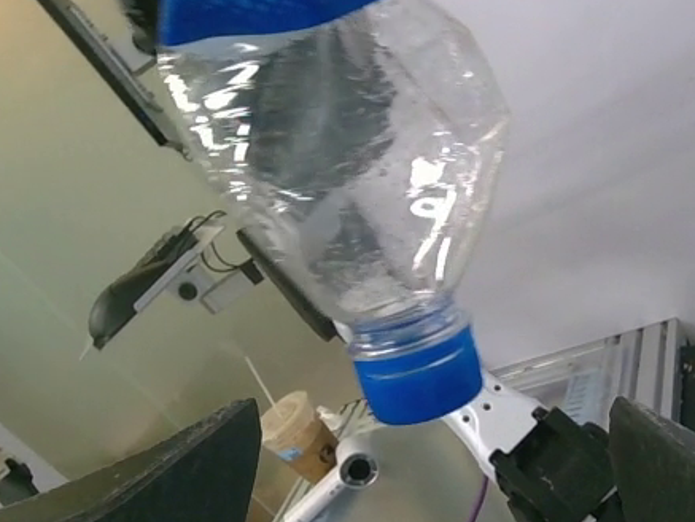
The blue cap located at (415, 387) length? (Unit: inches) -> 1.1 inches
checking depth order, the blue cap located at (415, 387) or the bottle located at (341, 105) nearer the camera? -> The bottle
